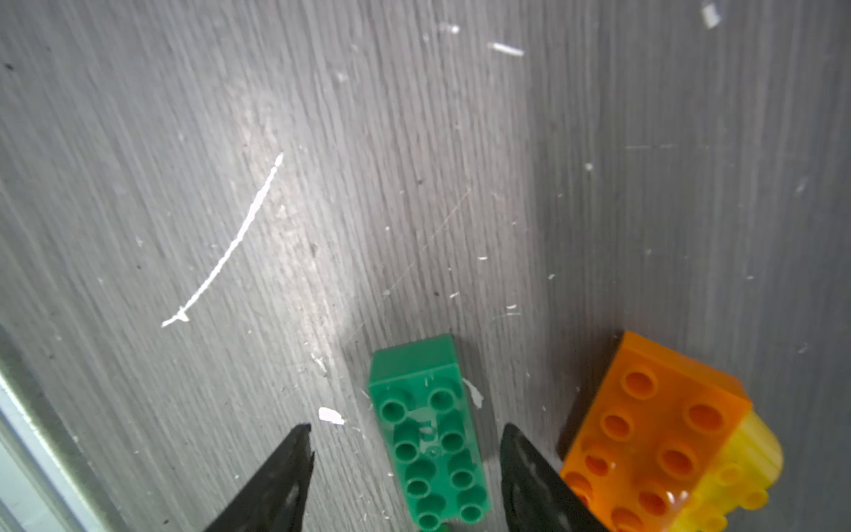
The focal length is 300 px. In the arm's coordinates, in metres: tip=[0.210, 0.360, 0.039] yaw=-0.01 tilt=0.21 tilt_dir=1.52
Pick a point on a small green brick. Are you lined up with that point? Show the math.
Small green brick: at (418, 394)
Going straight down, the gripper lands at: (411, 427)
Offset right in the image ≈ 0.002 m
Offset up in the image ≈ 0.011 m
Image right, in the arm's axes = (cos(yaw), sin(yaw)) = (cos(-0.01), sin(-0.01)) = (1.000, -0.010)
Image up, in the arm's axes = (-sin(yaw), cos(yaw)) = (0.010, 1.000)
Move = offset right × image right + offset up × image up = 0.002 × (1.000, -0.010) + 0.011 × (0.010, 1.000) = (0.002, 0.011) m
Target = tip + move = (0.210, 0.360) + (0.002, 0.011) = (0.212, 0.371) m
Length of the move = √(0.002² + 0.011²) = 0.011 m
Lined up (within 0.02 m)? 0.011 < 0.02, so yes
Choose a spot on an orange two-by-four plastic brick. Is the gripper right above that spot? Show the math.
Orange two-by-four plastic brick: at (666, 412)
Going straight down, the gripper lands at: (411, 427)
Offset right in the image ≈ 0.078 m
Offset up in the image ≈ 0.011 m
Image right, in the arm's axes = (cos(yaw), sin(yaw)) = (cos(-0.01), sin(-0.01)) = (1.000, -0.010)
Image up, in the arm's axes = (-sin(yaw), cos(yaw)) = (0.010, 1.000)
Move = offset right × image right + offset up × image up = 0.078 × (1.000, -0.010) + 0.011 × (0.010, 1.000) = (0.078, 0.010) m
Target = tip + move = (0.210, 0.360) + (0.078, 0.010) = (0.288, 0.370) m
Length of the move = √(0.078² + 0.010²) = 0.079 m
Lined up (within 0.02 m)? 0.079 ≥ 0.02, so no
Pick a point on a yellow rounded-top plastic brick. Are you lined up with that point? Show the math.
Yellow rounded-top plastic brick: at (746, 466)
Going straight down, the gripper lands at: (411, 427)
Offset right in the image ≈ 0.118 m
Offset up in the image ≈ -0.016 m
Image right, in the arm's axes = (cos(yaw), sin(yaw)) = (cos(-0.01), sin(-0.01)) = (1.000, -0.010)
Image up, in the arm's axes = (-sin(yaw), cos(yaw)) = (0.010, 1.000)
Move = offset right × image right + offset up × image up = 0.118 × (1.000, -0.010) + (-0.016) × (0.010, 1.000) = (0.118, -0.017) m
Target = tip + move = (0.210, 0.360) + (0.118, -0.017) = (0.328, 0.343) m
Length of the move = √(0.118² + (-0.017)²) = 0.119 m
Lined up (within 0.02 m)? 0.119 ≥ 0.02, so no
